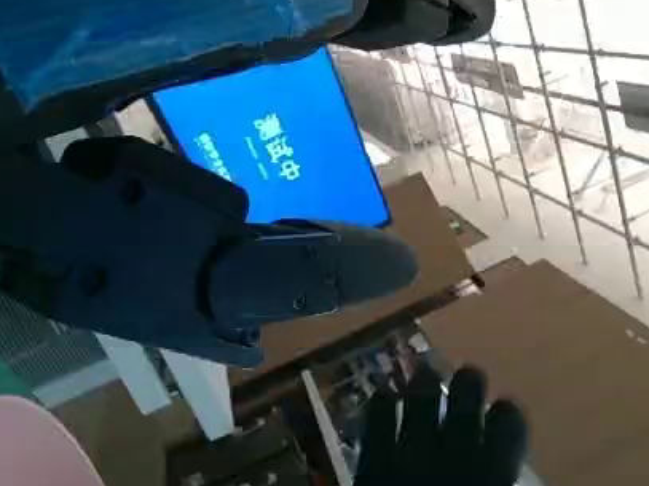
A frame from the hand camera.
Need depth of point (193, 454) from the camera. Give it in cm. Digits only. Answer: 345
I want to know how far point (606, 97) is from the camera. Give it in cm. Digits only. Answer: 386
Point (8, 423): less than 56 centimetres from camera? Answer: yep
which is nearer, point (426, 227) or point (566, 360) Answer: point (566, 360)
